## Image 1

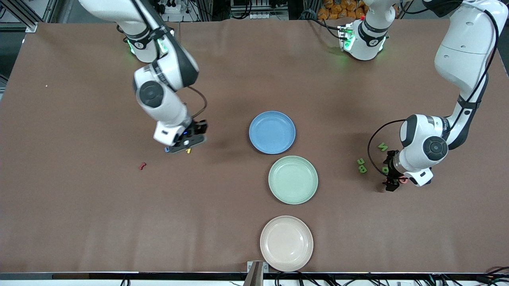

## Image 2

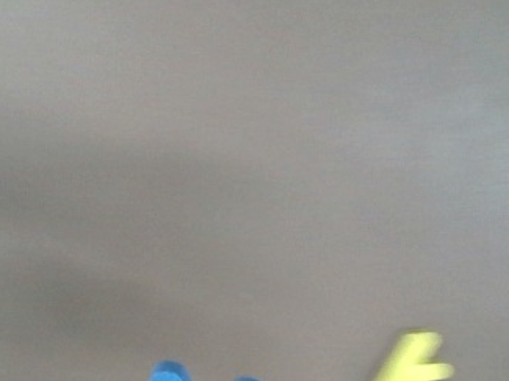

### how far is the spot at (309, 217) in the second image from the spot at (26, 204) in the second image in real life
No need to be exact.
The distance is about 13 cm.

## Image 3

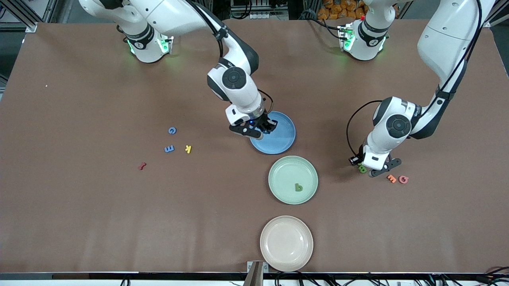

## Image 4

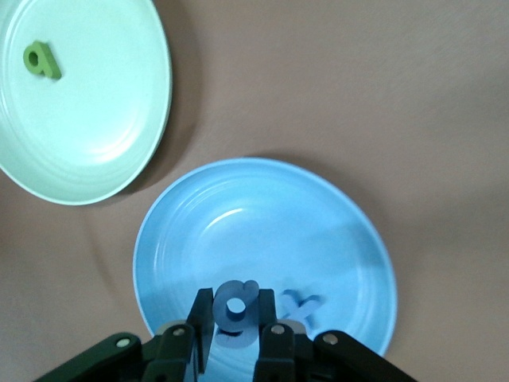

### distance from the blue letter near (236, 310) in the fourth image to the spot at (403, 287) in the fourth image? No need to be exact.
About 15 cm, straight-line.

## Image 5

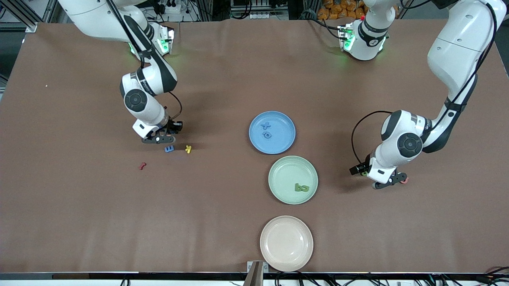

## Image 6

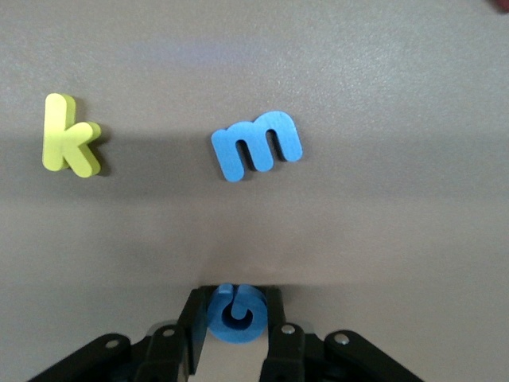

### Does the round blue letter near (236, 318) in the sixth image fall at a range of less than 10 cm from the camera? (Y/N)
N

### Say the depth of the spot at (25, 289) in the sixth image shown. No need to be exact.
I'd estimate 16 cm.

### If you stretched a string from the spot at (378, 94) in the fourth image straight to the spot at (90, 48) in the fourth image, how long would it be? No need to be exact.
Around 24 cm.

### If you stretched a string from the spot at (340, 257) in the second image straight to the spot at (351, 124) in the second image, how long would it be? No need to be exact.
I get 6 cm.

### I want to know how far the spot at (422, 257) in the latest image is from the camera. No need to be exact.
Roughly 16 cm from the viewpoint.

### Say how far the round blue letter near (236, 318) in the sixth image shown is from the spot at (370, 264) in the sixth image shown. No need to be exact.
I get 7 cm.

